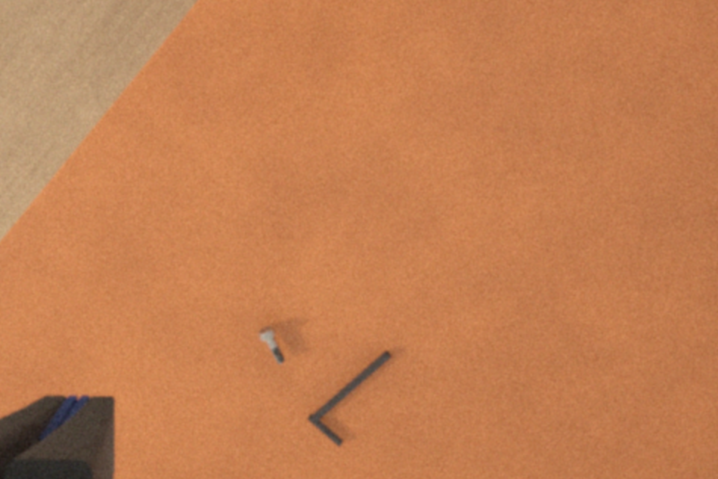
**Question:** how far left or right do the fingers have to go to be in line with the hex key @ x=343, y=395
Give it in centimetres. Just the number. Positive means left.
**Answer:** -8.5

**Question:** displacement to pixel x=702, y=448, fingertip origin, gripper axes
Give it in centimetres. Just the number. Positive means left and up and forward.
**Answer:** (-27.5, -11.0, 22.1)

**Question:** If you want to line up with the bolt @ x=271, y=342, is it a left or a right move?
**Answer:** right

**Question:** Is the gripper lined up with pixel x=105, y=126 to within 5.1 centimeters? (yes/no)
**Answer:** no

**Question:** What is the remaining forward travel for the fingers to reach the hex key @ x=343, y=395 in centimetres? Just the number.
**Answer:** 23.8

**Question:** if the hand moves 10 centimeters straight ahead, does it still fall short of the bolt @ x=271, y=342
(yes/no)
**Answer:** yes

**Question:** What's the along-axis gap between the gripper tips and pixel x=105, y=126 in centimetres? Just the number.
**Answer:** 22.7

